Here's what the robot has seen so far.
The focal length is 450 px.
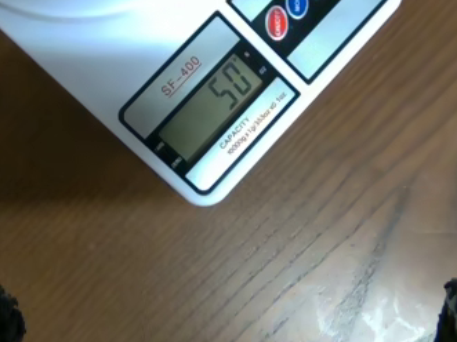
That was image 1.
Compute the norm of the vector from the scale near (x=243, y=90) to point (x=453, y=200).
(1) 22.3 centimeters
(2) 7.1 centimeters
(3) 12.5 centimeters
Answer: (3)
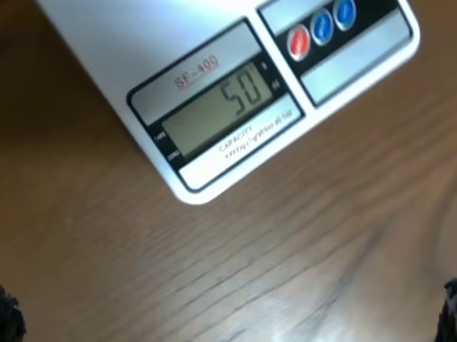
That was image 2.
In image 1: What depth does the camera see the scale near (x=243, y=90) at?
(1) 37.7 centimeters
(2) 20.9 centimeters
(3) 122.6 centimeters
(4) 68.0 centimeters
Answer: (2)
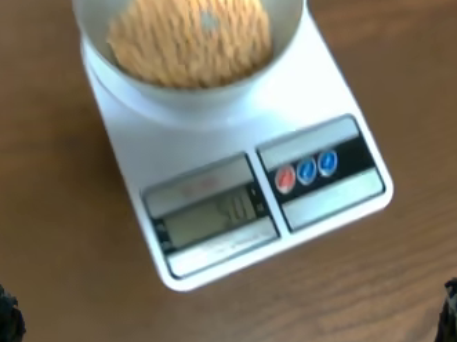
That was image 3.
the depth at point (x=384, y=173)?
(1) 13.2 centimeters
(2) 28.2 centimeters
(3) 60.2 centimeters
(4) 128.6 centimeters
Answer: (2)
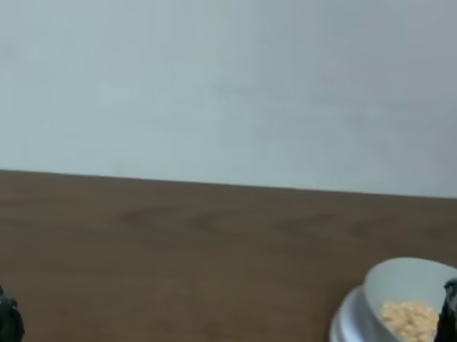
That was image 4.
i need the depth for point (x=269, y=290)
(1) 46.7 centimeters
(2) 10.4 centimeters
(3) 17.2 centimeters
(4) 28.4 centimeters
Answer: (1)
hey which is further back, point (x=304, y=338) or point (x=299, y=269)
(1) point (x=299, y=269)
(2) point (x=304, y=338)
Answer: (1)
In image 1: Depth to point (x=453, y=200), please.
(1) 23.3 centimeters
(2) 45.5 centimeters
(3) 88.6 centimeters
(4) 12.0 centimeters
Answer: (1)
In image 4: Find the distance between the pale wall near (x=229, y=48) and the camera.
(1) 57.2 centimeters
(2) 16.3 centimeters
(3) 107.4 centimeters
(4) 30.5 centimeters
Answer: (1)
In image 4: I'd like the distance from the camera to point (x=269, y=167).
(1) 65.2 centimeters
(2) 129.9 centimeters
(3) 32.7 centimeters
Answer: (1)
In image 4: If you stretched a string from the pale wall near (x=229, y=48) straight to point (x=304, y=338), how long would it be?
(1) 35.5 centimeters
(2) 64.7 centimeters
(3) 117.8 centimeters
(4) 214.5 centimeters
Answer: (1)
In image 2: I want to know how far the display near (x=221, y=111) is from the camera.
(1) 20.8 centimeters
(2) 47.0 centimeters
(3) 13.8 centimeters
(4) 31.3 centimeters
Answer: (1)
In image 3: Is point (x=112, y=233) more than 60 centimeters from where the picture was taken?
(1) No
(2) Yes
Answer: (1)
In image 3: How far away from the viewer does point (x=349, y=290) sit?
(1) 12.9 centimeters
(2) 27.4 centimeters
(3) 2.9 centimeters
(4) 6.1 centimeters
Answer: (2)
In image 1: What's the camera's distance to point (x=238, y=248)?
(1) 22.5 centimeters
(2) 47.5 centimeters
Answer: (1)
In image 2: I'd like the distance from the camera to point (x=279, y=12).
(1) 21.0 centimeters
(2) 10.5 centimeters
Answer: (1)
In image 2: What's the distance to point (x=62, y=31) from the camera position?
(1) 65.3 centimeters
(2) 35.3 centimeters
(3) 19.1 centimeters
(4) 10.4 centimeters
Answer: (3)
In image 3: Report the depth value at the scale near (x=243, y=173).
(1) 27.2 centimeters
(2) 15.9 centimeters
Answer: (1)
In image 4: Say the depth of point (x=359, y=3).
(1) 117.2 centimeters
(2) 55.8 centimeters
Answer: (2)
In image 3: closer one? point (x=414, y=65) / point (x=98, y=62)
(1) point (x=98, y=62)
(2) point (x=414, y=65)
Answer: (1)
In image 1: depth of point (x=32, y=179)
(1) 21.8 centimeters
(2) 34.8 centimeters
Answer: (1)
